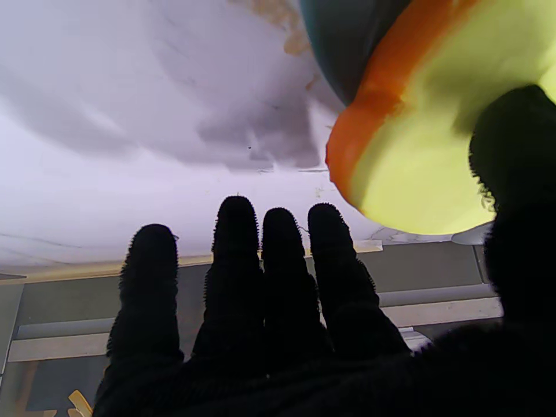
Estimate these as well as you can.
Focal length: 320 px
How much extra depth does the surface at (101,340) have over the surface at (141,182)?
24.8cm
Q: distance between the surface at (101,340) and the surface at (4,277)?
17.4cm
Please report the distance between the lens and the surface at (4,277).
45.9cm
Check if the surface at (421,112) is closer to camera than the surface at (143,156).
Yes
